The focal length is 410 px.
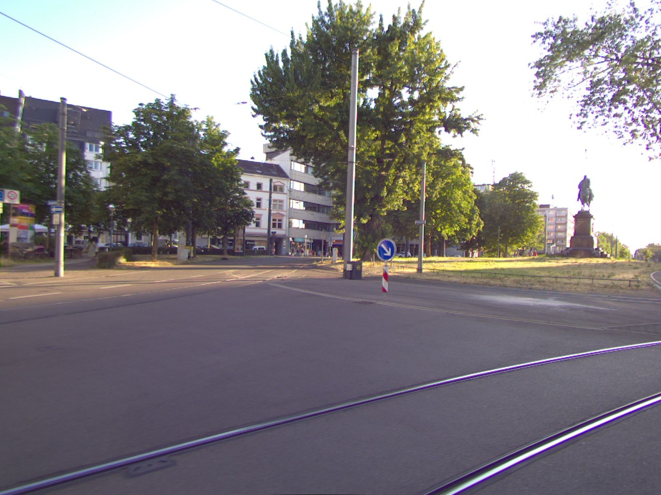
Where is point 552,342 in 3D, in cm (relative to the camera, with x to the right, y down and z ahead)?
(381, 158, 707)

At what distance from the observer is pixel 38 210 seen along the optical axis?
30.4m

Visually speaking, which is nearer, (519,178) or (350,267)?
(350,267)

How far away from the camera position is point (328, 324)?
25.1 ft

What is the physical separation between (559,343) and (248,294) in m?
8.06

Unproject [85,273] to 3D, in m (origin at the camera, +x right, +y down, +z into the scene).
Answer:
(-11.49, 1.16, 18.83)

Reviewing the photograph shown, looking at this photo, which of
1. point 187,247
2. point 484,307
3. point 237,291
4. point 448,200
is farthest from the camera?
point 448,200

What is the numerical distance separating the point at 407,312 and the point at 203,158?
25.4m

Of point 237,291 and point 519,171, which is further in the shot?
point 519,171

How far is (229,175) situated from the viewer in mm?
38782

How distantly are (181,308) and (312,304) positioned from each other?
315 cm

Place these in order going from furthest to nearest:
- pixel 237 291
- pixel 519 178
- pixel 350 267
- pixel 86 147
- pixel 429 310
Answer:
pixel 519 178
pixel 86 147
pixel 350 267
pixel 237 291
pixel 429 310

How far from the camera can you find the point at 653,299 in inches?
614

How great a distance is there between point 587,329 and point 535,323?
3.16 ft

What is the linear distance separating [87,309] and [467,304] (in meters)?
9.35

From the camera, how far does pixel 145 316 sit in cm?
782

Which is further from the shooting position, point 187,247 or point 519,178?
point 519,178

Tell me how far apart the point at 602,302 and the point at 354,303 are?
861 cm

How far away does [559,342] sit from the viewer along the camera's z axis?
7.18m

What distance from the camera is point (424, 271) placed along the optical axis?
2522 centimetres

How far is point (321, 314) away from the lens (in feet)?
28.9

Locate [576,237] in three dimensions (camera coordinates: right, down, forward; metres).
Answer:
(31.74, -1.24, 53.25)

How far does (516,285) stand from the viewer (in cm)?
1959
